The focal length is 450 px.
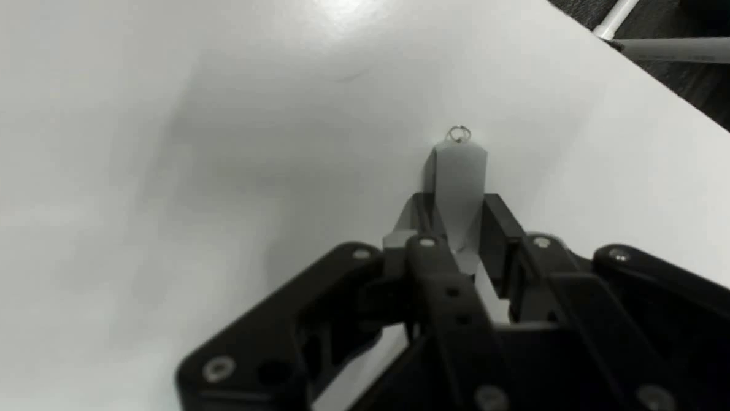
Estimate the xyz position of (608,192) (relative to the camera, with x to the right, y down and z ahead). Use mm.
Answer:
(94, -5, 172)

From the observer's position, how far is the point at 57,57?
0.491 ft

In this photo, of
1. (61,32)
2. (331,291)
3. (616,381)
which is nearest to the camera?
(616,381)

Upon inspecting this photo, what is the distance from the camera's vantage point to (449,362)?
0.074 m

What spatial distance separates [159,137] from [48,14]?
0.049 metres

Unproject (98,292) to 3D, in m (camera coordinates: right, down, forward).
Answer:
(-0.102, 0.034, 0.175)

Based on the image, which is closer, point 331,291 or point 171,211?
point 331,291

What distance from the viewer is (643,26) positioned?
922 mm

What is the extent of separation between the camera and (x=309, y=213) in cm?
16.9

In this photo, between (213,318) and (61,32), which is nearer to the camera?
(61,32)

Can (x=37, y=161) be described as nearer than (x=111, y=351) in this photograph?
Yes

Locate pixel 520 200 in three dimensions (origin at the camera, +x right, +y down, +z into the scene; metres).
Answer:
(0.059, -0.002, 0.171)

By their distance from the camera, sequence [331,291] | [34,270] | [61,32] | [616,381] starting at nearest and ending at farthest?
1. [616,381]
2. [331,291]
3. [61,32]
4. [34,270]

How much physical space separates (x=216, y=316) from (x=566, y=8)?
3.188 ft

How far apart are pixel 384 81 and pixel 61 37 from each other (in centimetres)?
10.6

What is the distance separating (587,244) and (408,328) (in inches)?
3.82

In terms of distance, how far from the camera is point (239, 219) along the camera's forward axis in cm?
16.8

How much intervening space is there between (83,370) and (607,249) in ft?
0.651

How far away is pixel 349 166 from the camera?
16.4cm

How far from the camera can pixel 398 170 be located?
165mm

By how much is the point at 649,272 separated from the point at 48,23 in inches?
7.54

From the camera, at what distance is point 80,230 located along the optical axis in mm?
167

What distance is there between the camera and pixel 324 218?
16.9 cm
